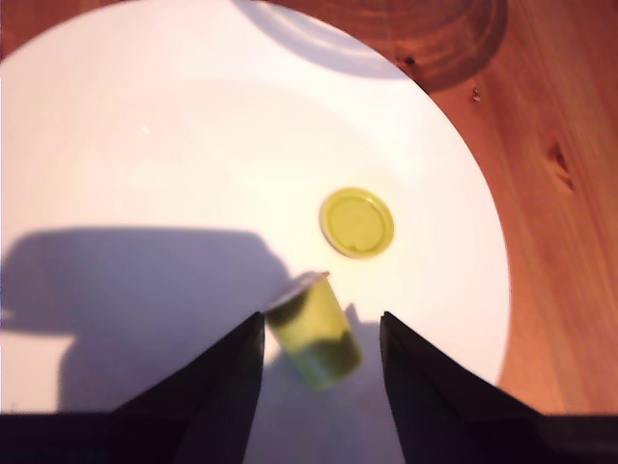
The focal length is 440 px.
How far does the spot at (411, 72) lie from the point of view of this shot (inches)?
9.2 inches
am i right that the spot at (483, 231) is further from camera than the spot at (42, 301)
yes
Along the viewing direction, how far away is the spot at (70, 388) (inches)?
5.2 inches
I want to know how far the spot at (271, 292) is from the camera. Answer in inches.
6.4 inches
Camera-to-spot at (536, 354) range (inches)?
7.7 inches
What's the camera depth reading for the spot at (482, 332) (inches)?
6.8 inches
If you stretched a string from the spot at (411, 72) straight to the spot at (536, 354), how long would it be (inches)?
5.9 inches
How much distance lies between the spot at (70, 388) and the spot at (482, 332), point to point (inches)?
5.7 inches
